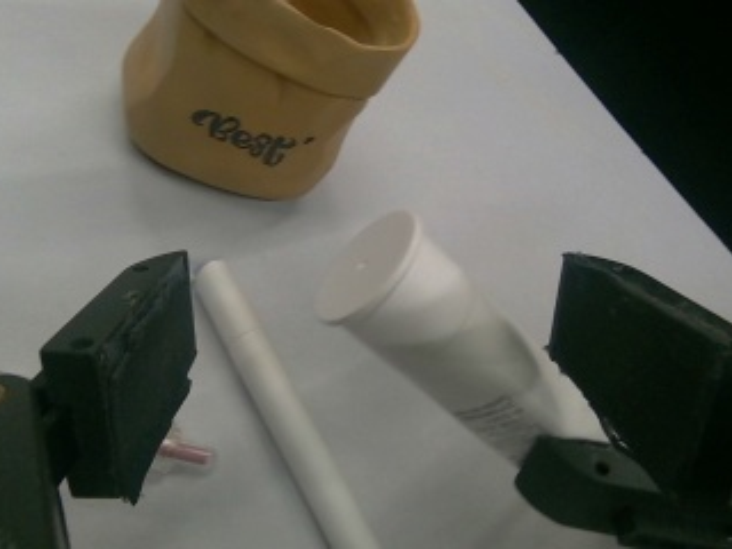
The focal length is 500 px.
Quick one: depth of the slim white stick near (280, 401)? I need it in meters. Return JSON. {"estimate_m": 0.148}
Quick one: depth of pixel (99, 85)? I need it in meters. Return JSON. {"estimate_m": 0.182}
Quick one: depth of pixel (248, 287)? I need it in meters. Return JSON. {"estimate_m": 0.172}
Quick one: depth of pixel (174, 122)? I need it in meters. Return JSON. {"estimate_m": 0.157}
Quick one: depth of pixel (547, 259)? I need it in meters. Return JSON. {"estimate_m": 0.284}
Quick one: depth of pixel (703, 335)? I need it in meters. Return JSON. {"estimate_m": 0.074}
